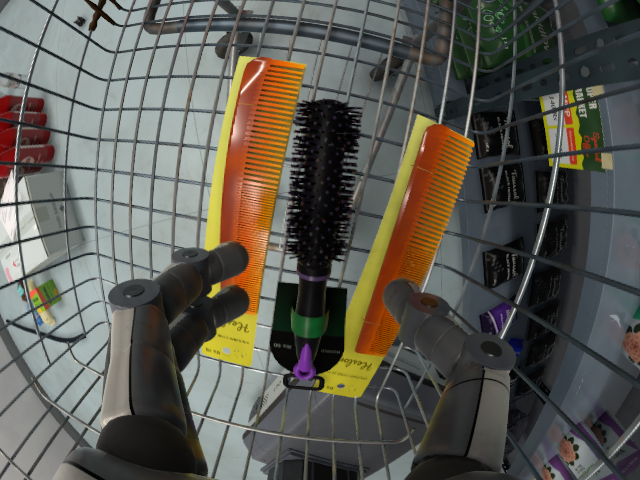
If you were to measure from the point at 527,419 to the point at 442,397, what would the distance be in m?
1.360

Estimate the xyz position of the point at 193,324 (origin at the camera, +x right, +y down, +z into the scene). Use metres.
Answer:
(-0.050, 0.033, 0.095)

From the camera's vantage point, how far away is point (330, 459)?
0.625m

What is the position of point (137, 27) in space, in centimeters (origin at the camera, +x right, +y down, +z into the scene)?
(-57.0, -66.4, 52.2)

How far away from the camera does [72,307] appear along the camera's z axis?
79.5cm

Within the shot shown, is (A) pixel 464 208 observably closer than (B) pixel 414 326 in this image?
No

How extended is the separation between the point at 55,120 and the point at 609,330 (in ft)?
5.184

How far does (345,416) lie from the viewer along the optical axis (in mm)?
560

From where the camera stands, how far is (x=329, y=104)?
14.7 centimetres

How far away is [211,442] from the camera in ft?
3.254

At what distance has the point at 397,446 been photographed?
0.609 m

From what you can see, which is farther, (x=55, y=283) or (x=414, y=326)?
(x=55, y=283)

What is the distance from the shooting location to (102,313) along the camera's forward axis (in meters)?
0.793

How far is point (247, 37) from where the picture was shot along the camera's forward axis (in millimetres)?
503

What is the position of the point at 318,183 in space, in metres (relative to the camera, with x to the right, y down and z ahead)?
(-0.001, -0.034, 0.160)

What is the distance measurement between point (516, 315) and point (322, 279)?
0.824 m

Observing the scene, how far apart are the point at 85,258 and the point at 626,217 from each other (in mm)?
1363

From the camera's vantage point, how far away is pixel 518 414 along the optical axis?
784 millimetres

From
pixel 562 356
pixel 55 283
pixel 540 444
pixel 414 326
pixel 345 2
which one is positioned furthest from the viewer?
pixel 55 283

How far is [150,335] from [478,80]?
0.685 m

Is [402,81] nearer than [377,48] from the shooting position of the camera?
No

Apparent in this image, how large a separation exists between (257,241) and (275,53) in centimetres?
61.0

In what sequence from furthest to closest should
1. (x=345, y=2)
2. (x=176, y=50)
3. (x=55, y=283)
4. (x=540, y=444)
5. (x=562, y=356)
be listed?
(x=55, y=283), (x=562, y=356), (x=345, y=2), (x=540, y=444), (x=176, y=50)
